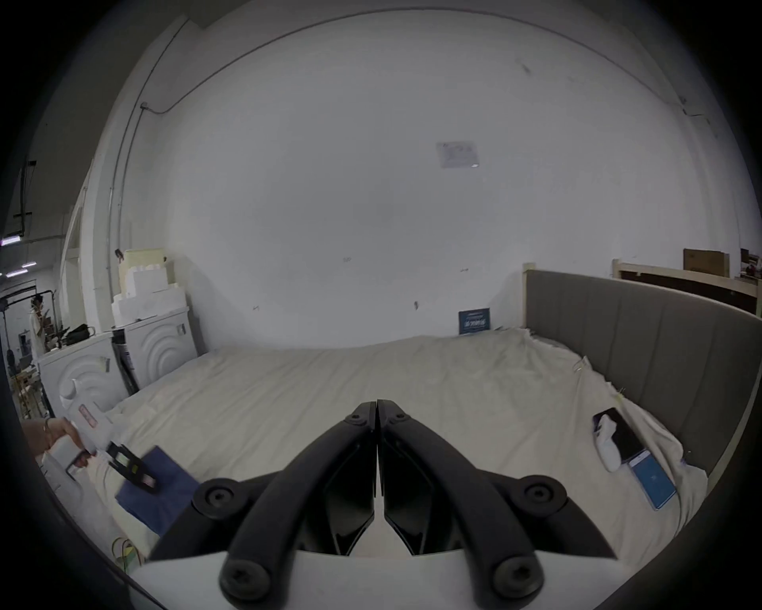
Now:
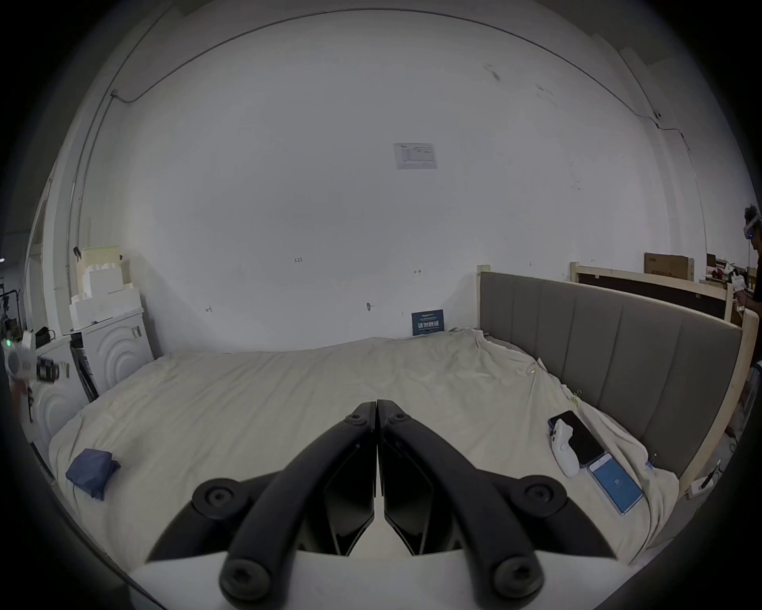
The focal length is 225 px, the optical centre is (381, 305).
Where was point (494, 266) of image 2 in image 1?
[539, 264]
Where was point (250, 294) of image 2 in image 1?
[298, 293]
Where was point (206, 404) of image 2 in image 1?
[256, 398]
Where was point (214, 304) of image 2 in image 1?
[262, 303]
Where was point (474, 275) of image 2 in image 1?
[520, 272]
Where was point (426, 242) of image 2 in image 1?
[472, 241]
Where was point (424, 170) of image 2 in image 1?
[466, 169]
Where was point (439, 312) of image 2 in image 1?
[486, 311]
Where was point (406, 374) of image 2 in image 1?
[455, 371]
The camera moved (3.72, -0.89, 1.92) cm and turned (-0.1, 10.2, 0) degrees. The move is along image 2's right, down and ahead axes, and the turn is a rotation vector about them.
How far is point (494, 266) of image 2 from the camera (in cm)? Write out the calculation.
In image 1: (539, 264)
Lens distortion: too large to triangulate
Depth by eye: about 116.5 cm
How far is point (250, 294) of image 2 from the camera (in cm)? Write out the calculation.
In image 1: (298, 293)
Lens distortion: too large to triangulate
Depth by eye: about 110.9 cm
